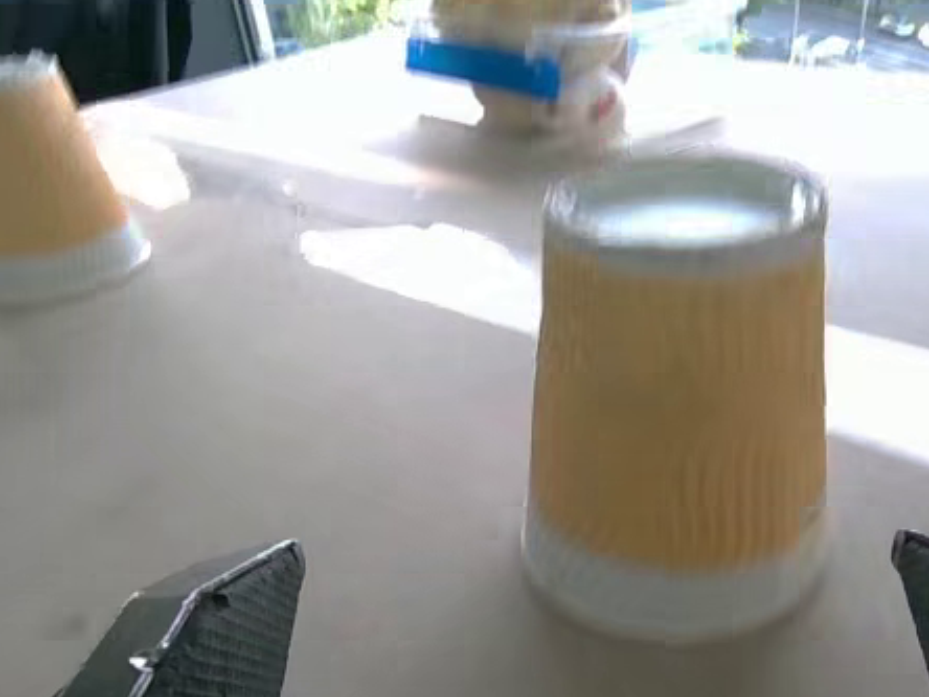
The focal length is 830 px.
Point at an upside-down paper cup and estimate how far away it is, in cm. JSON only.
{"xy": [683, 388], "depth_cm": 15.7}
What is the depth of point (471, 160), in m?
0.448
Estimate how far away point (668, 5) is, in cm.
46.9
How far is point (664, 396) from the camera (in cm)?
15.9
